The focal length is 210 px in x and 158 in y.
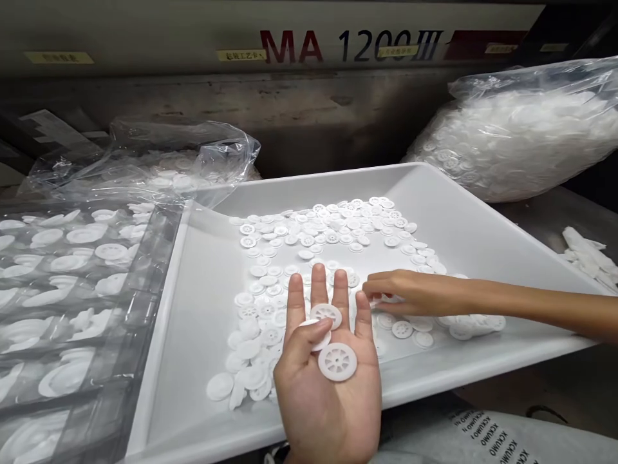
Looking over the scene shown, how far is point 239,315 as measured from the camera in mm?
287

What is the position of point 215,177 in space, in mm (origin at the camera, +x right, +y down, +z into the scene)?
(-167, -128, 379)

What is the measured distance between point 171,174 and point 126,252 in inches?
7.43

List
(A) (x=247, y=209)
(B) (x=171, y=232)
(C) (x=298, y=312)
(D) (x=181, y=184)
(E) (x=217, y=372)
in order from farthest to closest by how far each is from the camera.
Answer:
(A) (x=247, y=209) → (D) (x=181, y=184) → (B) (x=171, y=232) → (E) (x=217, y=372) → (C) (x=298, y=312)

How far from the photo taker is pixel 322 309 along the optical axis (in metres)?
0.175

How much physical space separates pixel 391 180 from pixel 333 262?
0.263 metres

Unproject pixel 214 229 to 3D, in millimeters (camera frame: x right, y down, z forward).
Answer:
(-161, -5, 363)

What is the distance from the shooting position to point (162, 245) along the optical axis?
29.5cm

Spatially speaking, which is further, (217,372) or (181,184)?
(181,184)

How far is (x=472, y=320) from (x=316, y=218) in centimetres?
32.6

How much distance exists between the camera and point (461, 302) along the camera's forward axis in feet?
0.657

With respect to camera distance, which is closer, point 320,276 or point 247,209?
point 320,276

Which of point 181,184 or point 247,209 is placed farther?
point 247,209

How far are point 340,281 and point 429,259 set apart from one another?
0.799 ft

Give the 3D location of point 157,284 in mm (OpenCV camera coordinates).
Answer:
(-182, 84, 259)

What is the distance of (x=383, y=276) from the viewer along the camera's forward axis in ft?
0.840

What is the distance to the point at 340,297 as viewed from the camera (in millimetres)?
184

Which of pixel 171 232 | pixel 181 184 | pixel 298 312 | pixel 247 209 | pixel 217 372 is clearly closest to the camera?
pixel 298 312

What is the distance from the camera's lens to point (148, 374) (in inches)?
7.64

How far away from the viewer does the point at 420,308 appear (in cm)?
22.2

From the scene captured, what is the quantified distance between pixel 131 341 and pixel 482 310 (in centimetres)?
34.3

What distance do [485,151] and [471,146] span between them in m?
0.025

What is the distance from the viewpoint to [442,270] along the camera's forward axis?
333mm
